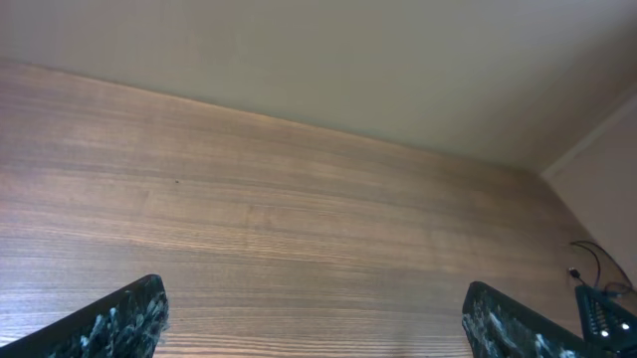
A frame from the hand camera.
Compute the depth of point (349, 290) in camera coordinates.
51.9 centimeters
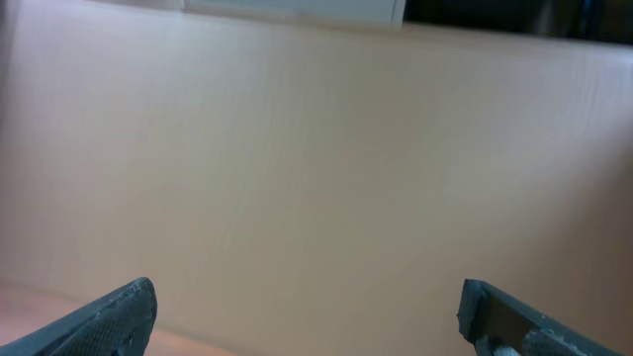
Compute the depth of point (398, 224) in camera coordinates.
65.9 centimeters
